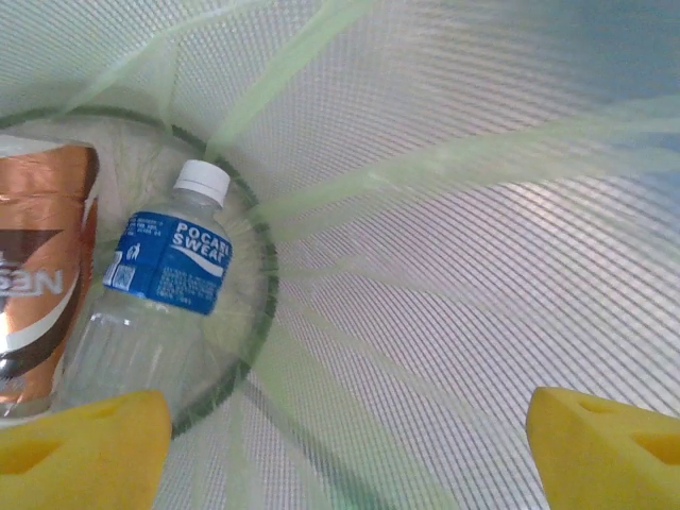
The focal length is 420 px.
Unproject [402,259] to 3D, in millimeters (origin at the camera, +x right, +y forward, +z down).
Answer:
(29, 197, 3)

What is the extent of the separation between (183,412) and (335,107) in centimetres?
22.7

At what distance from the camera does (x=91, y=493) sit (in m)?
0.068

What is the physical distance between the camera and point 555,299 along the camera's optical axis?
5.41 inches

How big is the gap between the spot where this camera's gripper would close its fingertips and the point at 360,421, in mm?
118

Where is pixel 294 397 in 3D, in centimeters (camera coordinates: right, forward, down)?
(-2.7, 24.4, 8.4)

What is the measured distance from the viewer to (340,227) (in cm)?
23.0

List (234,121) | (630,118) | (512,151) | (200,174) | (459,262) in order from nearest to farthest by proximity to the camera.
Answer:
1. (630,118)
2. (512,151)
3. (459,262)
4. (234,121)
5. (200,174)

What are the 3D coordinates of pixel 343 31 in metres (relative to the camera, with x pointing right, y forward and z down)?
(0.001, 0.135, -0.072)

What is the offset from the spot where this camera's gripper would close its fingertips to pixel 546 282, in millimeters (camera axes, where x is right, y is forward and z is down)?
(67, 44, -26)

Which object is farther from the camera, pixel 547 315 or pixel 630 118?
pixel 547 315

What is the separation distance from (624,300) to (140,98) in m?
0.233

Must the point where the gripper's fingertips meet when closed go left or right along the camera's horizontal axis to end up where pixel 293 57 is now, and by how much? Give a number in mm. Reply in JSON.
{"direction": "left", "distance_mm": 19}

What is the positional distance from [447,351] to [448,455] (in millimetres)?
40

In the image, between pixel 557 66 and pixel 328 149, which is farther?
pixel 328 149

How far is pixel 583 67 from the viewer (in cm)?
10.1

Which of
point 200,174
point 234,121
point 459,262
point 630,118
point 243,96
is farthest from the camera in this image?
point 200,174

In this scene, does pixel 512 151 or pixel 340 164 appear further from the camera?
pixel 340 164

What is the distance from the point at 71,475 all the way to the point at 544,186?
131mm

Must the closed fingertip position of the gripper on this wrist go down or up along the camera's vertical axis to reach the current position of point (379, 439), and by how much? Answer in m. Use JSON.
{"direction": "down", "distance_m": 0.049}

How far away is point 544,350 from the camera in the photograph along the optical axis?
142 millimetres

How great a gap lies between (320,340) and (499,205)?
0.475 feet

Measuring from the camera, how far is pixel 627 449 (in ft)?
0.209

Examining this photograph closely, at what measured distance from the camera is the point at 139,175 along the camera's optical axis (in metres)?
0.271

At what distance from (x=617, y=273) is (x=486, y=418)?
7.3 cm

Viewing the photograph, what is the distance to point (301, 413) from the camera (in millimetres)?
234

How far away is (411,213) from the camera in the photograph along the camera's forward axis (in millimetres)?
180
